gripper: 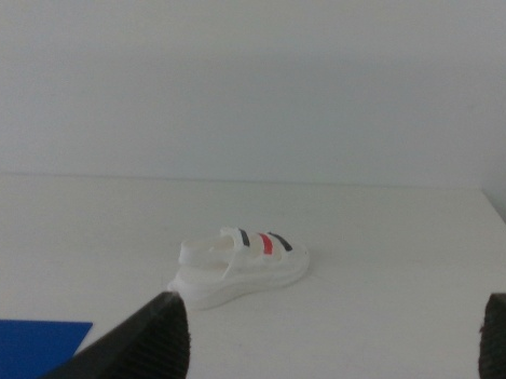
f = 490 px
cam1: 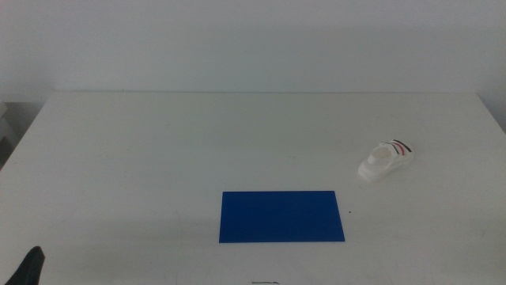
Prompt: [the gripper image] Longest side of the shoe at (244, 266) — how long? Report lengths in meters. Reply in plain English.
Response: At its longest, the shoe at (244, 266) measures roughly 0.118 metres.

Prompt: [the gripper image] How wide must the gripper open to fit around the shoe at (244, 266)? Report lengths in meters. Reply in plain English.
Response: The real width of the shoe at (244, 266) is roughly 0.063 metres.

